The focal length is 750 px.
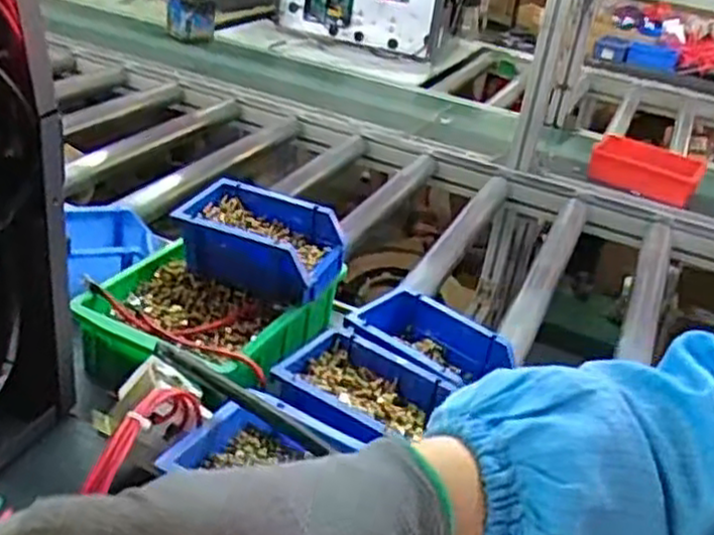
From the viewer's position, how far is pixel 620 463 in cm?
28.8

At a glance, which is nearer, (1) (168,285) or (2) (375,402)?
(2) (375,402)

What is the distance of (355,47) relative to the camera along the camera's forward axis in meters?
1.85

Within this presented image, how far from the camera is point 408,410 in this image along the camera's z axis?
0.69m

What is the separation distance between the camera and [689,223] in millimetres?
1317

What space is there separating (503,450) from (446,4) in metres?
1.63

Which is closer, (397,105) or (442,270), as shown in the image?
(442,270)

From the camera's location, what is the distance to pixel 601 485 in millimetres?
280

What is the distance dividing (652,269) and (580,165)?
0.34 m

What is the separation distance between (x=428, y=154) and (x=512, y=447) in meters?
1.18

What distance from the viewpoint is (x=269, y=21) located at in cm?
188.5

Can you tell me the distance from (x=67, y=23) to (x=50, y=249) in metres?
1.19

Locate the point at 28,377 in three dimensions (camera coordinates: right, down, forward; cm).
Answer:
(-27.5, 9.2, 64.2)

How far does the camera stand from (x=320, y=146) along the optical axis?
4.943 ft

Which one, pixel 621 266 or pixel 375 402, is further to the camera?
pixel 621 266

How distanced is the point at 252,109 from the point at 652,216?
782 millimetres

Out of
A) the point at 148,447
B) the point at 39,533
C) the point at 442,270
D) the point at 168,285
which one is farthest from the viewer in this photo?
the point at 442,270

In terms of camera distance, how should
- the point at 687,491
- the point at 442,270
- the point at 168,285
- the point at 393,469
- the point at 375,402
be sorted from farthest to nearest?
the point at 442,270 > the point at 168,285 > the point at 375,402 > the point at 687,491 > the point at 393,469

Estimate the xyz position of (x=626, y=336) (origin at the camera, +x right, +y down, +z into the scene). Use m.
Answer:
(0.394, 0.100, 1.092)

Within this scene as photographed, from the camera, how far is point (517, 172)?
1.39 metres

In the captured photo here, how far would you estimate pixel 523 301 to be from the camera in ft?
3.35

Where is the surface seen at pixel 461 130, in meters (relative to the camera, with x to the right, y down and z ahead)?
(0.211, -0.277, 1.509)

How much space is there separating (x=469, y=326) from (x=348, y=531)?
545mm
